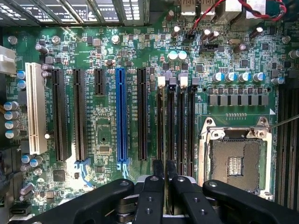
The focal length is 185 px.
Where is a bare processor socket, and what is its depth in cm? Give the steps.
Location: (236, 163)
Opposite edges: (199, 157), (271, 157)
Size in the image = 271 - 199 = 72 px
True size ≈ 7.8 cm
Depth = focal length · true size / size in the image = 185 · 7.8 / 72 = 20.0 cm
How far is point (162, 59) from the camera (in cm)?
18.4
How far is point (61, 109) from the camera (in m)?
0.18
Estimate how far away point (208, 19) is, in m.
0.17
